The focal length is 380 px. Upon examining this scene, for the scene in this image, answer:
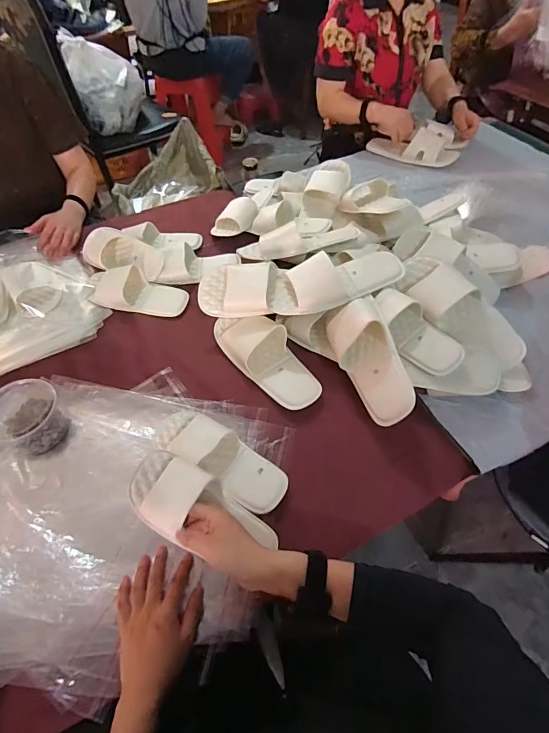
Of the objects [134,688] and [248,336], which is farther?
[248,336]

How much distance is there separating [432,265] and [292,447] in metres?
0.43

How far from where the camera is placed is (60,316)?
2.639 feet

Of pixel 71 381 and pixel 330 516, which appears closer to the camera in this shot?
pixel 330 516

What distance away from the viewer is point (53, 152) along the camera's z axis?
102.5 centimetres

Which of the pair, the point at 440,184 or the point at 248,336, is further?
the point at 440,184

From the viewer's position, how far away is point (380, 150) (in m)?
1.13

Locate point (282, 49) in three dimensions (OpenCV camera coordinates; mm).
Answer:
(47, -1767, 2110)

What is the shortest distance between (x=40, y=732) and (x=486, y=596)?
100.9 cm

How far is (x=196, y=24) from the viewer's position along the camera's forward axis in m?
1.74

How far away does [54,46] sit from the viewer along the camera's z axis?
133.8cm

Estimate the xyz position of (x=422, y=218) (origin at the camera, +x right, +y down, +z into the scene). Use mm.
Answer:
(337, -337, 861)

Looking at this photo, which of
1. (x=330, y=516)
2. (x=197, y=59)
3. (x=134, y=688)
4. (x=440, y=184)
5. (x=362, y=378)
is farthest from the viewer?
(x=197, y=59)

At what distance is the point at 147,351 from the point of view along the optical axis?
0.74 meters

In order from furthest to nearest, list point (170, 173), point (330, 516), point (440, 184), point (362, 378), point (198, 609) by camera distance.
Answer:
point (170, 173), point (440, 184), point (362, 378), point (330, 516), point (198, 609)

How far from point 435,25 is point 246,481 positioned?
1.39 metres

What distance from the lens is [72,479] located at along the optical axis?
603 mm

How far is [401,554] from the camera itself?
1015mm

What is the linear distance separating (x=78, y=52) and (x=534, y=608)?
7.944 feet

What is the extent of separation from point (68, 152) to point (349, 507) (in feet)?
3.73

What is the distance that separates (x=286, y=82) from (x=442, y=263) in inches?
84.47

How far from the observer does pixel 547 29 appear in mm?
1041

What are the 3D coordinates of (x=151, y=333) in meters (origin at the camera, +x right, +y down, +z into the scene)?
(-0.249, -0.066, 0.768)
